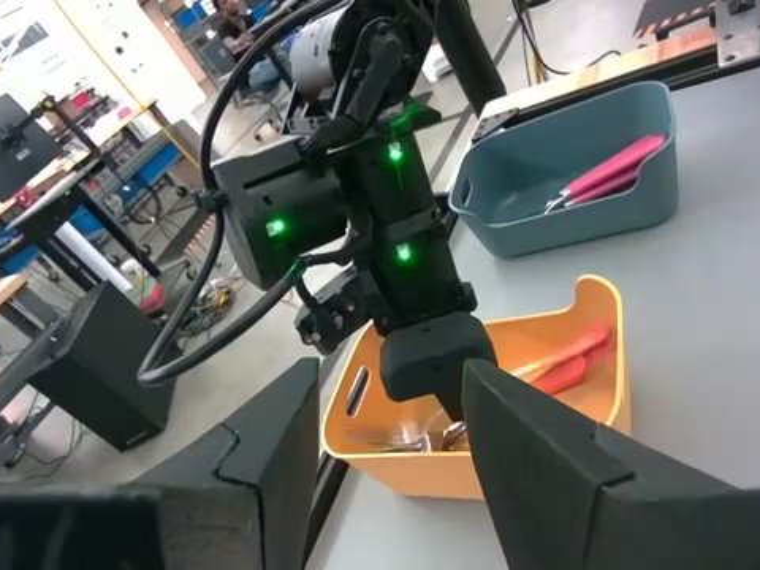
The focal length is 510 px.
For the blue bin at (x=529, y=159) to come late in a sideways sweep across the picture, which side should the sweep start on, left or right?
left
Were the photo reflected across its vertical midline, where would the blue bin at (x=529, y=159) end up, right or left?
left
